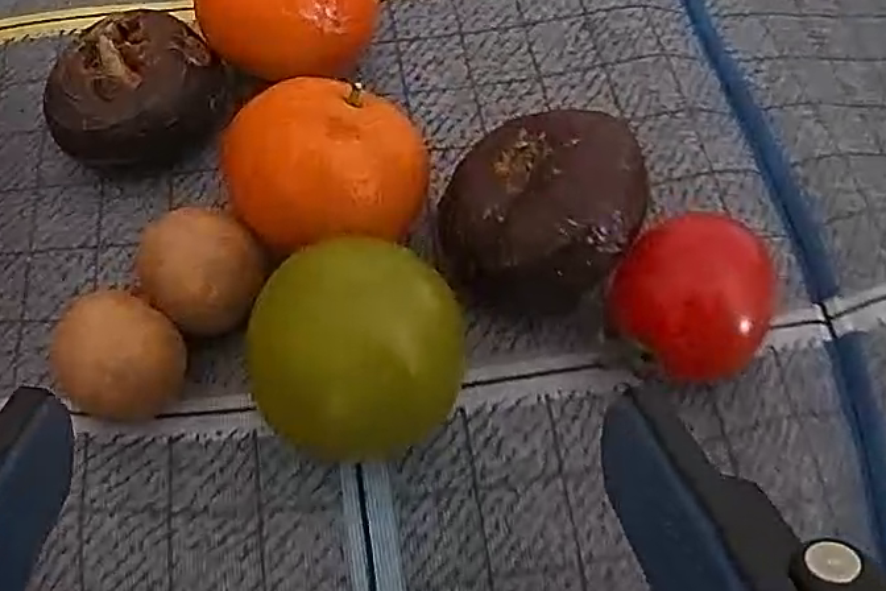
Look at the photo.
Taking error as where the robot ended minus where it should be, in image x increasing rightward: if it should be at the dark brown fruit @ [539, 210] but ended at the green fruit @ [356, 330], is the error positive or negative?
negative
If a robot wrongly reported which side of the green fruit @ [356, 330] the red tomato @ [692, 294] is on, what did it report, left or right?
left
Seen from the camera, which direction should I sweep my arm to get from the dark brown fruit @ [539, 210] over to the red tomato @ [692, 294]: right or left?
right
